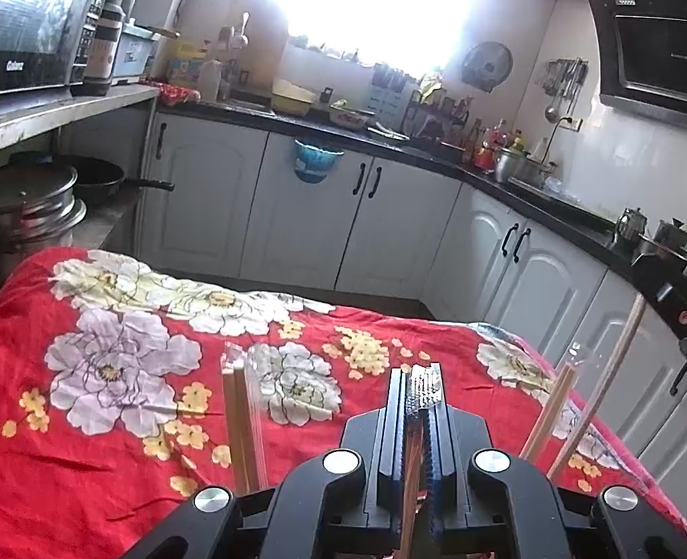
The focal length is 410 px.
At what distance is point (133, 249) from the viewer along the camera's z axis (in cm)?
140.4

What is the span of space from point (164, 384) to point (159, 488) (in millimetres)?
114

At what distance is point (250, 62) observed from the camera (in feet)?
5.525

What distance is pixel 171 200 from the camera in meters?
1.399

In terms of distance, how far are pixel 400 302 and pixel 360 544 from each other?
179.2 cm

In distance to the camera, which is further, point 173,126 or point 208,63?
point 208,63

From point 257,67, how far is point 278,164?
0.650m

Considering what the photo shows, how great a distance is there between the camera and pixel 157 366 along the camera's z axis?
0.372 m

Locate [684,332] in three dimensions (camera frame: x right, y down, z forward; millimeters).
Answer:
(133, 21, 120)

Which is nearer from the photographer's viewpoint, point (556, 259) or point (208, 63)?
point (556, 259)

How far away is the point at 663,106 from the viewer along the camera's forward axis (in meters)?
1.155

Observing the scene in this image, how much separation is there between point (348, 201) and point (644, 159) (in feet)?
4.125

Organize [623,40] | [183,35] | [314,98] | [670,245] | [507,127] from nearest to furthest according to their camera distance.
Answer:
[670,245]
[623,40]
[183,35]
[314,98]
[507,127]

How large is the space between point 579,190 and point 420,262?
83.3 centimetres

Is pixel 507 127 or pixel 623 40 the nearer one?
pixel 623 40

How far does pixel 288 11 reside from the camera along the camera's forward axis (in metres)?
1.648

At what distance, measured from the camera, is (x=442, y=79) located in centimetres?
194.5

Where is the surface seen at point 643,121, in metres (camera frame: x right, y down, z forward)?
(1.260, -0.702, 1.326)

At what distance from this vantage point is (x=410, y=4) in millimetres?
1785

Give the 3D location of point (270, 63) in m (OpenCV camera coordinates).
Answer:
(-0.372, -0.993, 1.716)

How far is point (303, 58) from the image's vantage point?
1.784 metres

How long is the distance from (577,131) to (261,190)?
151.0 cm

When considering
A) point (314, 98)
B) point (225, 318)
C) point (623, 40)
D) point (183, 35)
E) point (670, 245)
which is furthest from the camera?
point (314, 98)
